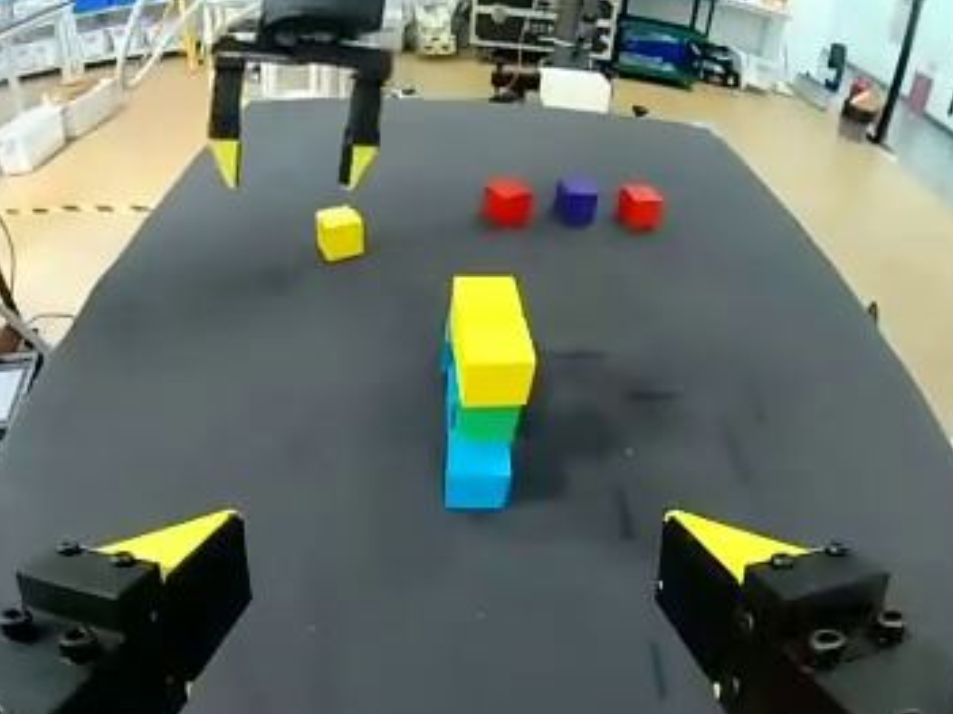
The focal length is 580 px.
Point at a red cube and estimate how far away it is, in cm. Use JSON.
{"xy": [639, 202], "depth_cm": 50.8}
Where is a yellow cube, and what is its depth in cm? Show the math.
Position in the image: (495, 351)
Edges: (492, 315), (497, 404)
Size in the image = √((497 - 492)² + (404 - 315)²) = 89 px
True size ≈ 4.0 cm
Depth = focal length · true size / size in the image = 580 · 4.0 / 89 = 26.1 cm
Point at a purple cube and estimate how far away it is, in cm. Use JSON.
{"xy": [579, 196], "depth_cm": 50.5}
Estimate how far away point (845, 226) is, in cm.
235.8
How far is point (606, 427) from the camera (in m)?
0.33
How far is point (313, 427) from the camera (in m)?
0.32
